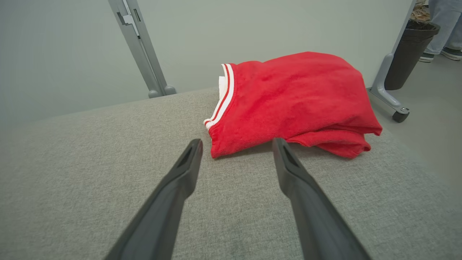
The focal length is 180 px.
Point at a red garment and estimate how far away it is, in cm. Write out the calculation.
Pixel: (294, 98)
Endpoints: (217, 104), (370, 105)
Size in the image = √((370 − 217)² + (105 − 104)²) = 153 px
True size ≈ 18.2 cm
Depth = focal length × true size / size in the image = 180 × 18.2 / 153 = 21.4 cm
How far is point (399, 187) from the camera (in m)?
0.176
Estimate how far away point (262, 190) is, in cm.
18.4
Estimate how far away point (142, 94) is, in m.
0.675
